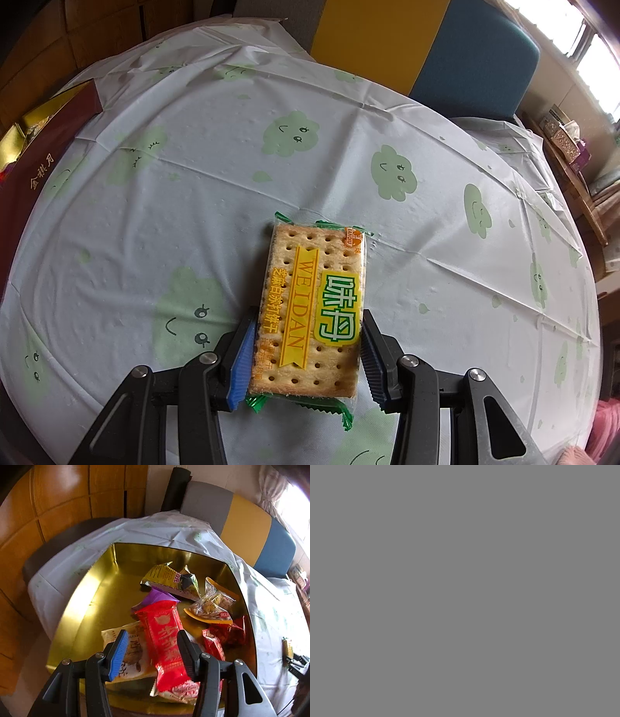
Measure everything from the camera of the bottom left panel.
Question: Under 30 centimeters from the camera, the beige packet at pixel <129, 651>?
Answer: yes

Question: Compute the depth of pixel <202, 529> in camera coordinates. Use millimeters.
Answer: about 414 millimeters

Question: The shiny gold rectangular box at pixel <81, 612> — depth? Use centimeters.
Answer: about 17.6 centimeters

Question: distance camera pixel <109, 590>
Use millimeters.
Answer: about 222 millimeters

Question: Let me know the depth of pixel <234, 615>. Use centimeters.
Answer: about 18.4 centimeters

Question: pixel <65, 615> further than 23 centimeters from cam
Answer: no

